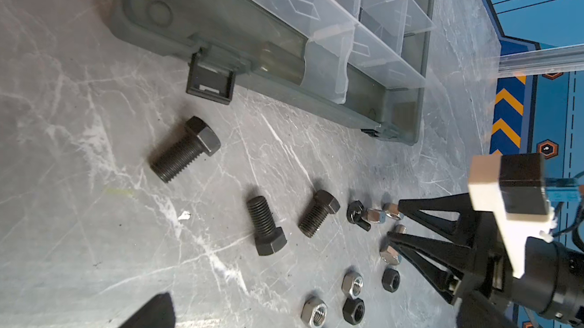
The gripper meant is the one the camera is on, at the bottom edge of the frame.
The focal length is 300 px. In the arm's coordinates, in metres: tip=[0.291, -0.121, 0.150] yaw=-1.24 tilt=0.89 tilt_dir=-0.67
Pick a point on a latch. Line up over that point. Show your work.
Latch: pixel (210, 83)
Spot straight below the gripper: (155, 222)
Offset right in the image: about 0.019 m
Offset up in the image: about 0.081 m
Image right, in the arm's axes = (cos(yaw), sin(yaw)) = (cos(-1.24), sin(-1.24)) = (0.325, -0.946)
Image up, in the arm's axes = (-sin(yaw), cos(yaw)) = (0.946, 0.325)
Move = offset right * image right + offset up * image up = 0.019 * (0.325, -0.946) + 0.081 * (0.946, 0.325) = (0.083, 0.008) m
New position = tip + move = (0.291, -0.121) + (0.083, 0.008) = (0.374, -0.113) m
Length of the move = sqrt(0.083^2 + 0.008^2) = 0.083 m
Lined up to begin with (within 0.02 m)? 0.083 >= 0.02, so no
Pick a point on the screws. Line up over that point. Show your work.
Screws: pixel (183, 149)
Spot straight below the gripper: (155, 222)
Offset right in the image: about 0.011 m
Offset up in the image: about 0.044 m
Image right, in the arm's axes = (cos(yaw), sin(yaw)) = (cos(-1.24), sin(-1.24)) = (0.325, -0.946)
Image up, in the arm's axes = (-sin(yaw), cos(yaw)) = (0.946, 0.325)
Move = offset right * image right + offset up * image up = 0.011 * (0.325, -0.946) + 0.044 * (0.946, 0.325) = (0.045, 0.004) m
New position = tip + move = (0.291, -0.121) + (0.045, 0.004) = (0.336, -0.117) m
Length of the move = sqrt(0.045^2 + 0.004^2) = 0.045 m
Lined up to begin with (within 0.02 m)? 0.045 >= 0.02, so no
